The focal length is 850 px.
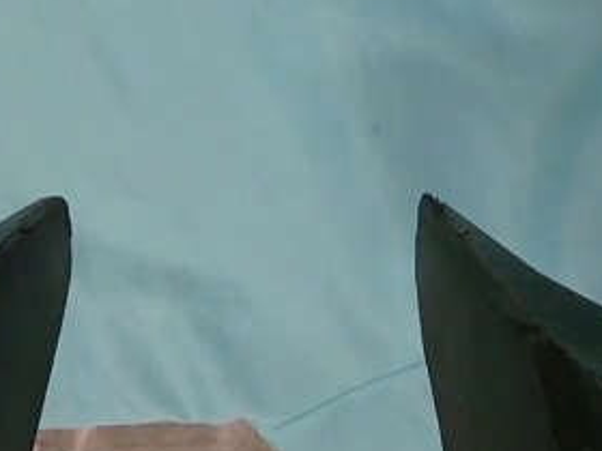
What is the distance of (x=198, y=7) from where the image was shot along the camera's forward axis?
23.8 cm

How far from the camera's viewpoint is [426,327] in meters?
0.144

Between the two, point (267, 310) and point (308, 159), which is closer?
point (308, 159)

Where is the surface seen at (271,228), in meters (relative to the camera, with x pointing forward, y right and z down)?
(0.268, -0.009, 0.001)

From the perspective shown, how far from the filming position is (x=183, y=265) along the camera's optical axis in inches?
11.08

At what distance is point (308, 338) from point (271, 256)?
0.032 m

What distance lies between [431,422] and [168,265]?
0.101 metres

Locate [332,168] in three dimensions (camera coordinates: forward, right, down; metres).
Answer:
(0.254, 0.009, -0.017)

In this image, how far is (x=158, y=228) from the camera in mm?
277

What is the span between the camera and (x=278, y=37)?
0.238 metres

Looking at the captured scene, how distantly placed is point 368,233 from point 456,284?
141 millimetres

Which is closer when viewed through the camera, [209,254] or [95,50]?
[95,50]

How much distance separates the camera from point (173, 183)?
0.878 ft

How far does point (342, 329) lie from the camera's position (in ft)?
0.922

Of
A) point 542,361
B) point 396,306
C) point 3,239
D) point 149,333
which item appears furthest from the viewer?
point 149,333

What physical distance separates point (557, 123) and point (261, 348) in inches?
4.84

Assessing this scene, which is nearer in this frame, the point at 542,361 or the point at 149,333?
the point at 542,361

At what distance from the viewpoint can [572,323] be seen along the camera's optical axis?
0.094 m

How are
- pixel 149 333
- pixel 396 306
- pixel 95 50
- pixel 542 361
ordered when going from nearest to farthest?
pixel 542 361
pixel 95 50
pixel 396 306
pixel 149 333

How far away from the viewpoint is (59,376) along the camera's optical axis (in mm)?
317

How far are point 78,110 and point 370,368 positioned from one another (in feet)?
0.414

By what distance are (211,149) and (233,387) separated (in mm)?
90

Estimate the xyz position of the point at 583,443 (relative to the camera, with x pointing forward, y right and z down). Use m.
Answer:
(0.074, 0.023, 0.018)
